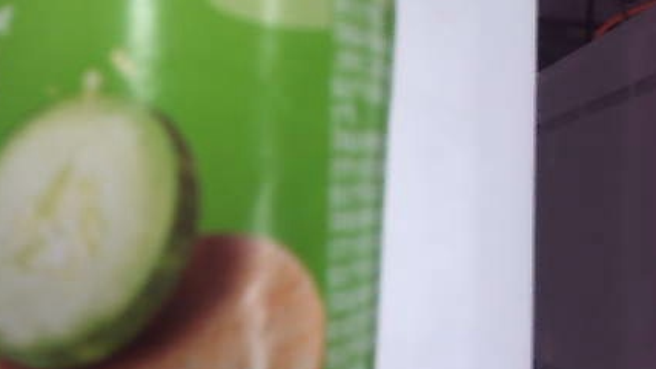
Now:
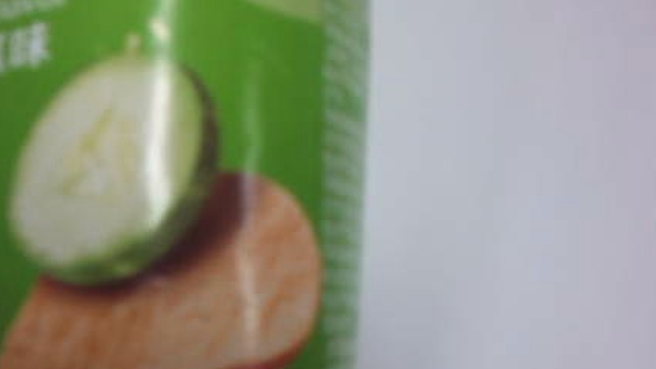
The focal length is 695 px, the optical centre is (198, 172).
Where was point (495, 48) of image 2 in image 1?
hidden
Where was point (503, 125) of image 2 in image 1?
hidden
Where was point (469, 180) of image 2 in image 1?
hidden
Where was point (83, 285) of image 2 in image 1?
moved
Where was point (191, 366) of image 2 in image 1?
moved
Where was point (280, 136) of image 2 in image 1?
moved
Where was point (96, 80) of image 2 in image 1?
moved
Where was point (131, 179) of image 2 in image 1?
moved
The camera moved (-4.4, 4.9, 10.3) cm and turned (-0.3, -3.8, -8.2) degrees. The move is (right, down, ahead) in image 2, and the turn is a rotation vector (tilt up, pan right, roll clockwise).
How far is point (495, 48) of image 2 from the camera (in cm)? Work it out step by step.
Same point in image 1: hidden, so can't triangulate
Estimated depth ≈ 16.5 cm
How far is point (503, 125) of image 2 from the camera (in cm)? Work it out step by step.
Same point in image 1: hidden, so can't triangulate
Estimated depth ≈ 16.4 cm
